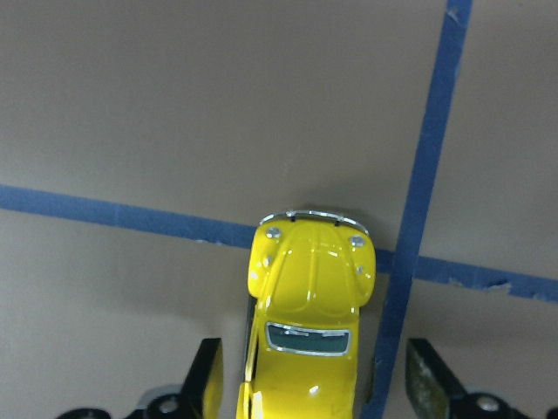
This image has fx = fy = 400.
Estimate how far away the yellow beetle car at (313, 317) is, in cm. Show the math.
True size ≈ 3.7 cm
Endpoints: (253, 312), (358, 321)
Size in pixels = √((358 - 253)² + (321 - 312)²) = 105 px
Depth = focal length · true size / size in pixels = 400 · 3.7 / 105 = 14.1 cm
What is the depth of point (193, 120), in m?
0.163
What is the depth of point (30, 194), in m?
0.166
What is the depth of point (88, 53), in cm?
15.9
